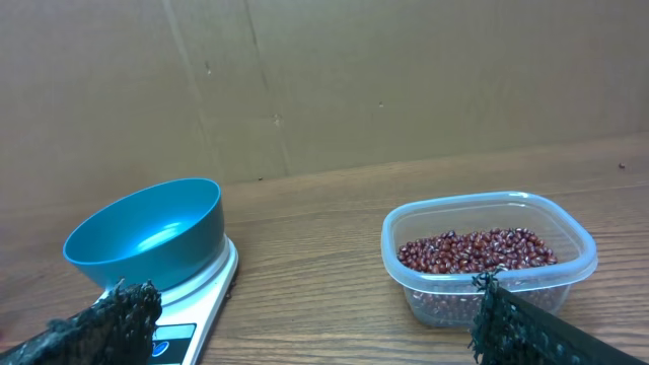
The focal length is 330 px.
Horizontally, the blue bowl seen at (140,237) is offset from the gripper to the left.
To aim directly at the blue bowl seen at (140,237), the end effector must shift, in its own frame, down.
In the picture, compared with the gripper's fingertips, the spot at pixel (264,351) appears lower.
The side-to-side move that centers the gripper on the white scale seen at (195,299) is 13.4 centimetres to the left.
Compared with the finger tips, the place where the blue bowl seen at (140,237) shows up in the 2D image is higher.
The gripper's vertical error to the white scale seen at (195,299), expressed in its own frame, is 18.5 centimetres down.
